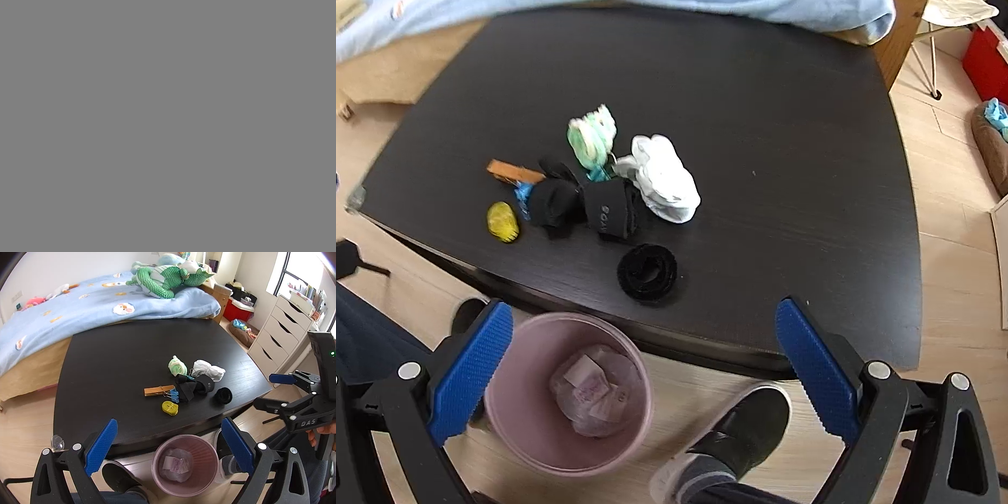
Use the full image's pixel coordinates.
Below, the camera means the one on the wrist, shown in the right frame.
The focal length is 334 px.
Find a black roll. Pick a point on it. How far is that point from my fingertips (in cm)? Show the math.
Where the fingertips would meet: pixel (643, 301), depth ≈ 12.9 cm
Black roll: pixel (647, 273), depth ≈ 20.6 cm
Ahead = object depth − fingertip depth = 20.6 − 12.9 = 7.7 cm
Right of the fingertips ≈ 0.3 cm
Down from the fingertips ≈ 0.4 cm
Total distance = √(ahead² + right² + down²) = √(7.7² + 0.3² + 0.4²) = 7.7 cm
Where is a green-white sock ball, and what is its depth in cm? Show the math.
Position in the image: (592, 133)
Opposite edges: (574, 156), (614, 137)
Span in pixels = √((614 − 574)² + (156 − 137)²) = 44 px
Real span ≈ 3.4 cm
Depth = focal length × real span / span in pixels = 334 × 3.4 / 44 = 25.8 cm
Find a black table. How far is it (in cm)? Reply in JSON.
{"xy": [777, 119], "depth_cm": 27.4}
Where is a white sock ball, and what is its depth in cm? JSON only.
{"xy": [666, 179], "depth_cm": 20.5}
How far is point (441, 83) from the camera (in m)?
0.374
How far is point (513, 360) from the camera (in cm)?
38.8
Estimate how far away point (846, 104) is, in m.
0.279
